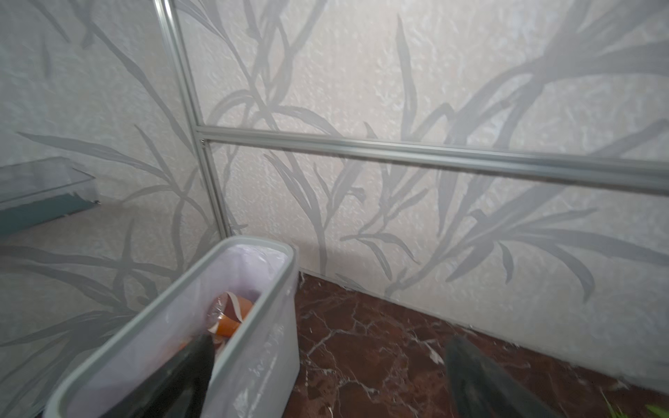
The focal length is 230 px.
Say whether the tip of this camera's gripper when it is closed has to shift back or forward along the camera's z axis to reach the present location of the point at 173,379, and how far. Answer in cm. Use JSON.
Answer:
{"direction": "back", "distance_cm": 2.4}

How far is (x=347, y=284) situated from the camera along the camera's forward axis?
2.275 feet

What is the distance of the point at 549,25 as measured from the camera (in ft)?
1.08

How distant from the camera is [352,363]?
0.50m

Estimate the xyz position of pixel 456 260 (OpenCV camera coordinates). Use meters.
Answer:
(0.298, 0.107, 0.534)

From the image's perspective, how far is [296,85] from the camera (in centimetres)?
53.0

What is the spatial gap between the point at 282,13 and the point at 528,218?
609mm

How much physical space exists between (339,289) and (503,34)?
0.60 meters

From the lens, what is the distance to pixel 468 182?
0.46m

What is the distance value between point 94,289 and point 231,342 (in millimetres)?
555

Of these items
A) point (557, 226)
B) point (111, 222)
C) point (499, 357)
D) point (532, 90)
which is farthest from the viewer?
point (111, 222)

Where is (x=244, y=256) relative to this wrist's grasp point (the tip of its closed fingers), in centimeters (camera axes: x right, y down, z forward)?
(-14.6, 2.7, 33.1)

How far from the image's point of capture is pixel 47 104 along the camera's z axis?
448 mm

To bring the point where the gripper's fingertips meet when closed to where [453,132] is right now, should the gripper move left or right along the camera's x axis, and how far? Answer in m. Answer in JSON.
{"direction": "right", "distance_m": 0.238}

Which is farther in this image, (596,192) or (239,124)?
(239,124)

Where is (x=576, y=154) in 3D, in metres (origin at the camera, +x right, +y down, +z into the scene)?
(0.398, -0.084, 0.372)

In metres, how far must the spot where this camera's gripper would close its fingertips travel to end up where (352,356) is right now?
0.49

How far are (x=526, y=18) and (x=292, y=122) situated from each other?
44.3 centimetres

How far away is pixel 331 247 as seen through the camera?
2.257 feet

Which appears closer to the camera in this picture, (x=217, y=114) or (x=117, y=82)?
(x=117, y=82)

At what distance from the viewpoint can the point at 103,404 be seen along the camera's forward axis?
0.24 metres

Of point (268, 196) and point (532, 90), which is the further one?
point (268, 196)

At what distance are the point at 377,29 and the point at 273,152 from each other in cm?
35.5

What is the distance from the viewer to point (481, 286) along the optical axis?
532mm

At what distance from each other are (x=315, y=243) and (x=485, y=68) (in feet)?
1.76

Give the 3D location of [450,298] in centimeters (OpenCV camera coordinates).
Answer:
(30.7, 20.3, 58.0)

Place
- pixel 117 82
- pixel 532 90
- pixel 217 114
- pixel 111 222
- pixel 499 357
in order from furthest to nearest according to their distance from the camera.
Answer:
1. pixel 217 114
2. pixel 111 222
3. pixel 117 82
4. pixel 499 357
5. pixel 532 90
